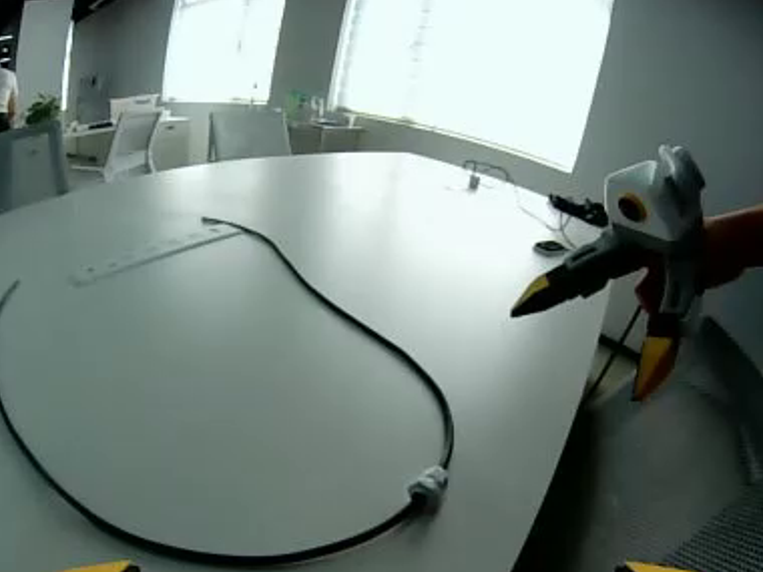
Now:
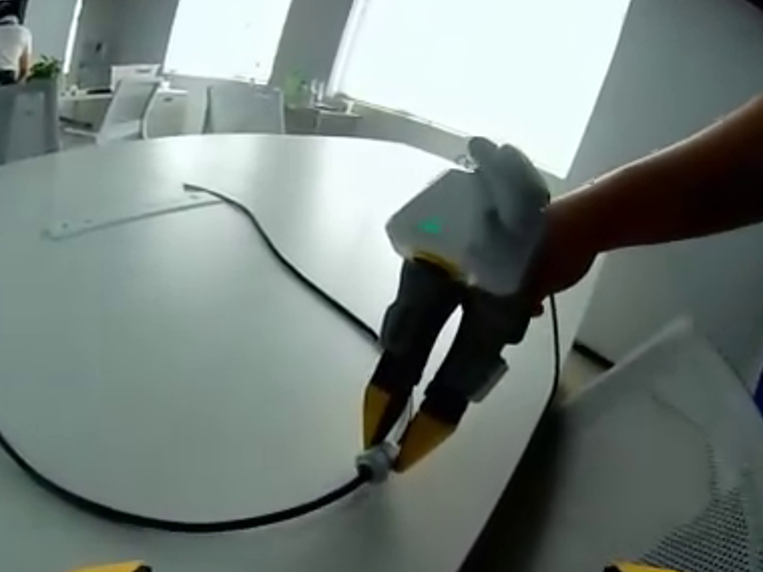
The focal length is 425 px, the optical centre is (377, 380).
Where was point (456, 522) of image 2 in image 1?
[500, 535]
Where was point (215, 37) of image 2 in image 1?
[210, 62]
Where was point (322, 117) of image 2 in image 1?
[326, 133]
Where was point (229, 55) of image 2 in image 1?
[225, 78]
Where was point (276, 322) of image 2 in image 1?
[310, 352]
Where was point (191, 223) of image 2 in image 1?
[214, 257]
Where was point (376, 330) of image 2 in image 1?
[407, 351]
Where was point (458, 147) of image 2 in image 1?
[466, 152]
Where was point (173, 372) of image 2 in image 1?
[217, 411]
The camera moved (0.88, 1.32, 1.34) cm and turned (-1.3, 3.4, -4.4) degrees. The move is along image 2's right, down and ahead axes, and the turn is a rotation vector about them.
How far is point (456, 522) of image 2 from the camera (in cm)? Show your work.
In image 1: (500, 535)
Lens distortion: too large to triangulate
Estimated depth ≈ 27.0 cm
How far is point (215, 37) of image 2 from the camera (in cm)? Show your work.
In image 1: (210, 62)
Lens distortion: too large to triangulate
Estimated depth ≈ 301.5 cm
